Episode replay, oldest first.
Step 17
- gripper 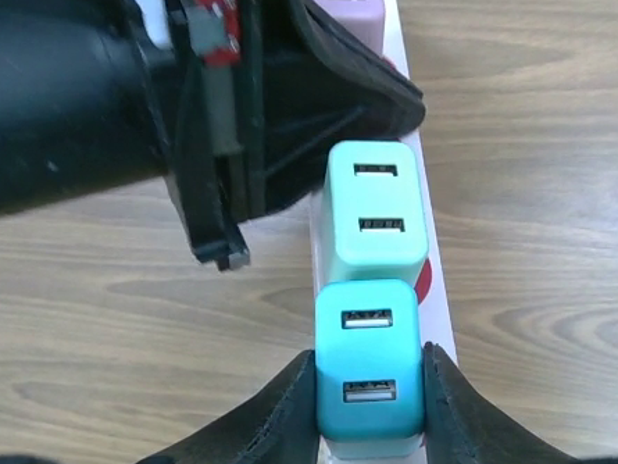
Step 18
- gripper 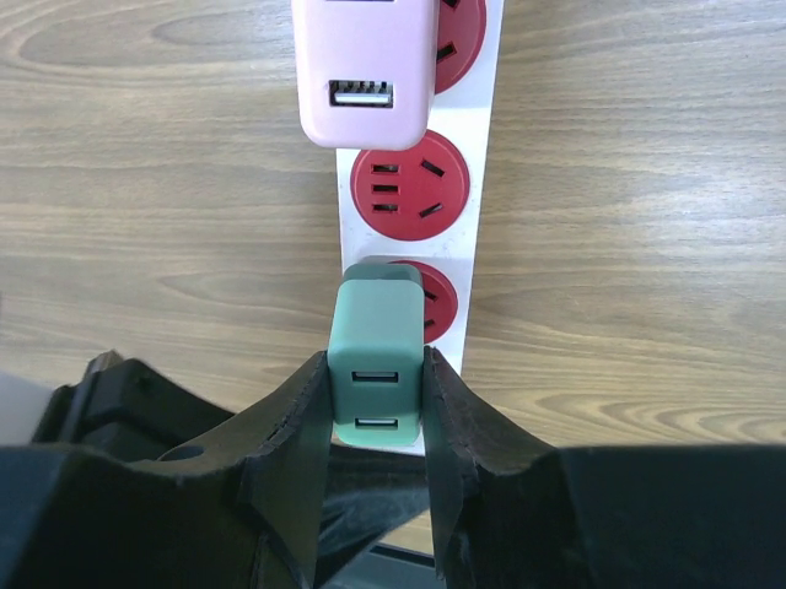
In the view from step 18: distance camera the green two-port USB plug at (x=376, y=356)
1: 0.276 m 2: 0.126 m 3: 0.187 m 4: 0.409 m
2
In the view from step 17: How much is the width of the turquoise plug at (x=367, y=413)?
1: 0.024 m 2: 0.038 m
1
